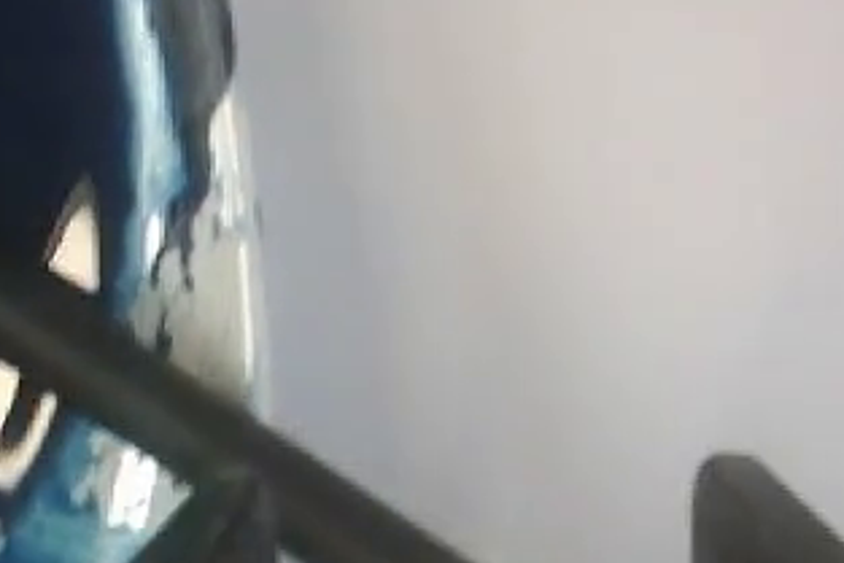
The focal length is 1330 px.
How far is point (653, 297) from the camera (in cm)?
19.2
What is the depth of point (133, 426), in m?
0.175
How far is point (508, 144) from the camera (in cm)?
20.3
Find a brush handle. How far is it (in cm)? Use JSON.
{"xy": [31, 316], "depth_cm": 18.4}
